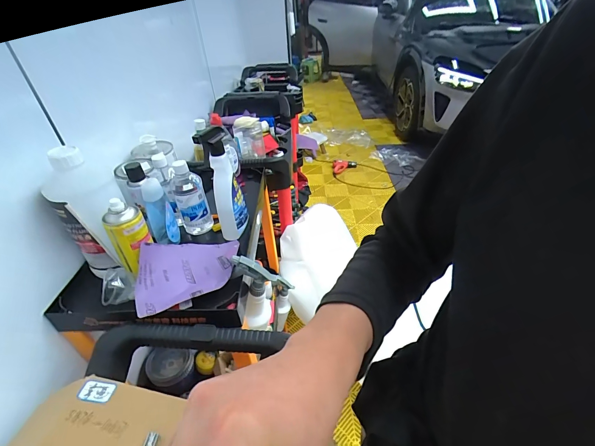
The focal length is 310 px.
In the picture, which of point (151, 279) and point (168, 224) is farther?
point (168, 224)

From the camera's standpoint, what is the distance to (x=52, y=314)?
0.535 metres

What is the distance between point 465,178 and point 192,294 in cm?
48.5

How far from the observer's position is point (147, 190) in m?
0.626

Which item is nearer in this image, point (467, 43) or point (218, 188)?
point (218, 188)

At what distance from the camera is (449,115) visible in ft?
7.896

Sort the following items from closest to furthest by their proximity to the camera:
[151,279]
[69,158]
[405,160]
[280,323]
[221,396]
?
[221,396] → [69,158] → [151,279] → [280,323] → [405,160]

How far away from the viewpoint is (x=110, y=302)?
56.4 cm

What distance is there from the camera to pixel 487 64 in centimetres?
224.8

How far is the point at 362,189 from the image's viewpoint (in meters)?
2.658

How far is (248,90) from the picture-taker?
156.3 centimetres

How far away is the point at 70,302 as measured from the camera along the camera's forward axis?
57.5 cm

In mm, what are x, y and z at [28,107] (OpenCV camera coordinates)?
(-465, -200, 536)

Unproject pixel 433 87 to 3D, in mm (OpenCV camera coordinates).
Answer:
(1004, -1001, 2289)

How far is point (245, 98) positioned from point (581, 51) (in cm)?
136.0

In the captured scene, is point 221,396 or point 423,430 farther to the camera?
point 423,430

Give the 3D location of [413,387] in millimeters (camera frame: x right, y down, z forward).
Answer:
(123, 175, 330)

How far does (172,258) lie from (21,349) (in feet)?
1.000

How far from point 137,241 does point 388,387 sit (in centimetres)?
46.1

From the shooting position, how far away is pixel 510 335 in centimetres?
22.7

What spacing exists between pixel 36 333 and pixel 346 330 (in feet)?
2.081

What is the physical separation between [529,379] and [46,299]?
0.732 m

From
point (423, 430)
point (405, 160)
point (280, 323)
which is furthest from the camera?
point (405, 160)
